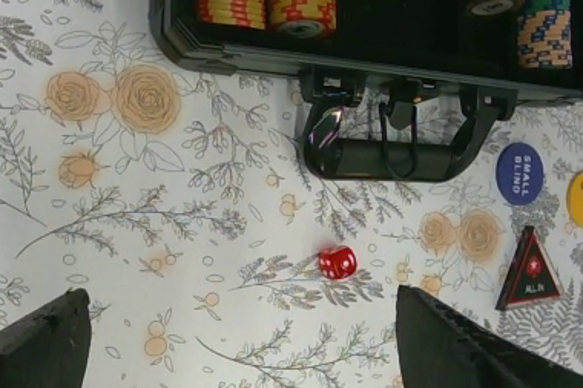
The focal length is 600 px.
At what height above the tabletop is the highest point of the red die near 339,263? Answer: Its top is 1.7cm up.
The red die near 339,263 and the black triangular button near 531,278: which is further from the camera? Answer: The black triangular button is the more distant one.
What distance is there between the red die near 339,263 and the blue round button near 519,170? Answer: Roughly 18.2cm.
